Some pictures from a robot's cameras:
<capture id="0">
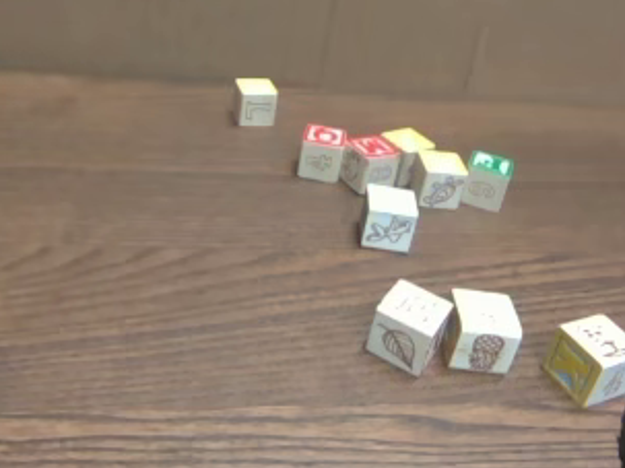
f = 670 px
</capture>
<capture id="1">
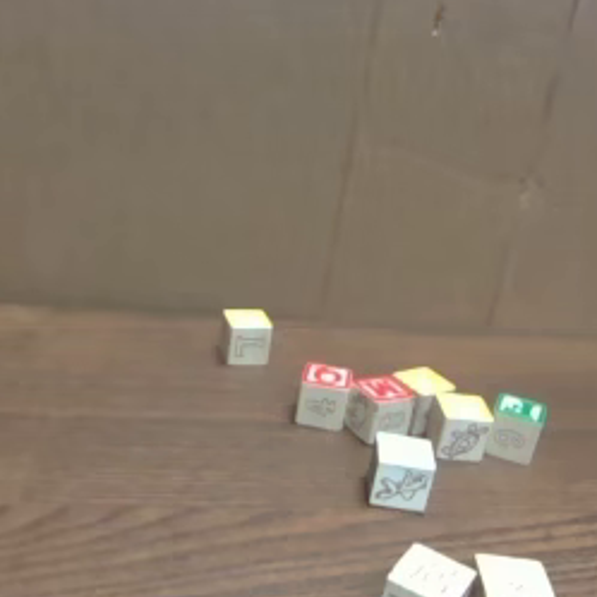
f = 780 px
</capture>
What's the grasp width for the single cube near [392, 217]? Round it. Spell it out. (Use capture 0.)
three centimetres
